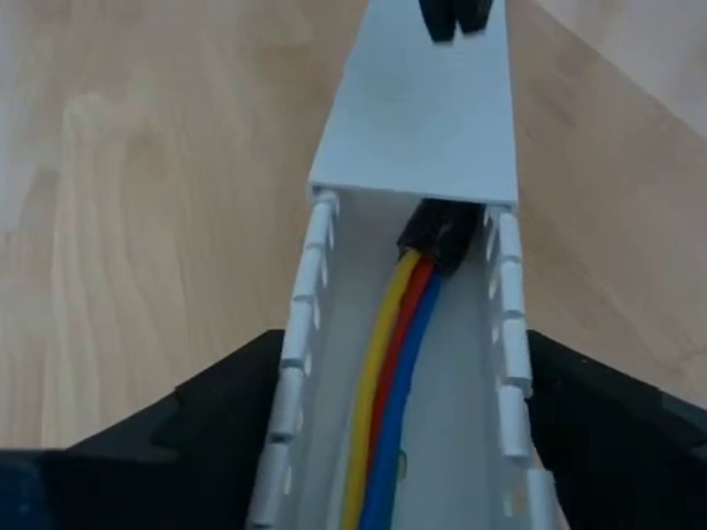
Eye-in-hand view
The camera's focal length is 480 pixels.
* **closer one (the surface at (152, 354), the surface at (252, 489)):** The surface at (252, 489)
* **closer one (the surface at (170, 415), the surface at (270, 131)):** The surface at (170, 415)
* **closer one (the surface at (578, 174), the surface at (573, 393)):** The surface at (573, 393)
* **direct distance the surface at (152, 354)–the surface at (508, 245):** 10.9cm
* **estimated 3D distance, the surface at (170, 415) to the surface at (578, 174):** 17.5cm
